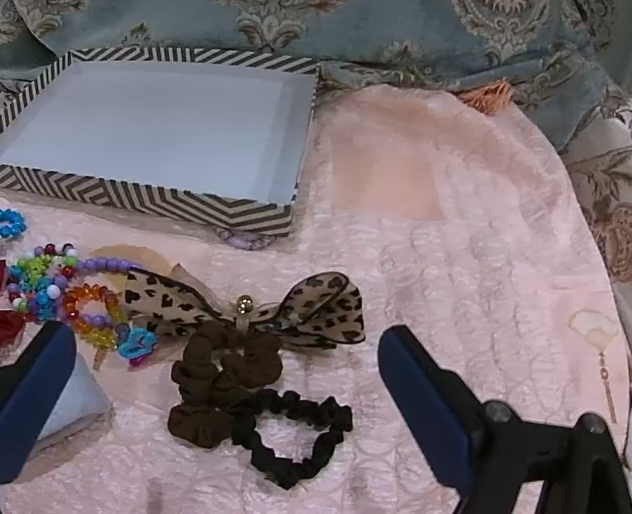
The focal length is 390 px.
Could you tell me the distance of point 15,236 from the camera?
249 millimetres

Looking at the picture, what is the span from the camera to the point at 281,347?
23.7 cm

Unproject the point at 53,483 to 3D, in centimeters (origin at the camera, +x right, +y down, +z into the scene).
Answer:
(-13.2, 13.2, 15.3)

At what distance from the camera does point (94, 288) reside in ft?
0.79

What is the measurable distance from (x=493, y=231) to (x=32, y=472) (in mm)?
387

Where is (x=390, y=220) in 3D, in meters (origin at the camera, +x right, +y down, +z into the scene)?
(0.062, -0.029, 0.321)

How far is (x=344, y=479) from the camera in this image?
0.622 feet

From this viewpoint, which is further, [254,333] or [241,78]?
[241,78]

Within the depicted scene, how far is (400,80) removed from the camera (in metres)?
0.41

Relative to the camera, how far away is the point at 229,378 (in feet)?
0.65

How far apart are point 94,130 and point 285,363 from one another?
306 millimetres

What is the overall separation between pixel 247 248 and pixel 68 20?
41.9 centimetres

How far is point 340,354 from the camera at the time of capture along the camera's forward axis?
0.790ft

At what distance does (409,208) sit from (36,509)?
1.143 feet

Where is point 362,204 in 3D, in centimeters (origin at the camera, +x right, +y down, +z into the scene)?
(4.0, -4.3, 32.9)

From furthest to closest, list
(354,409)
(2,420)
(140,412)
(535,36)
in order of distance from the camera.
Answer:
(535,36) > (354,409) > (140,412) > (2,420)

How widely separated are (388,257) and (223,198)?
13.0cm

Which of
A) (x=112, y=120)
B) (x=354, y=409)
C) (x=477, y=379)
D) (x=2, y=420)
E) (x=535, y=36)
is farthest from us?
(x=535, y=36)

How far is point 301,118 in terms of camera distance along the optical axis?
0.38m

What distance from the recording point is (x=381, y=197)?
1.109 feet

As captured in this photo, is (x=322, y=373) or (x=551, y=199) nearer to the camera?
(x=322, y=373)

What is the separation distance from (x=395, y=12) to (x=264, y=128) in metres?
0.23
